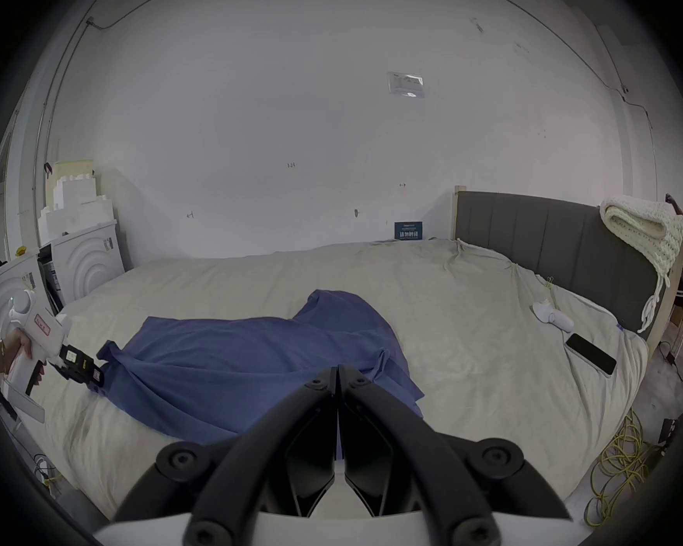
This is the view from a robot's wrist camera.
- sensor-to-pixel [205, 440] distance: 8 inches
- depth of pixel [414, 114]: 40 inches
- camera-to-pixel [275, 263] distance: 37 inches
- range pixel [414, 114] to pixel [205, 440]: 60 inches
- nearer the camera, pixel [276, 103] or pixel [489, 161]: pixel [276, 103]
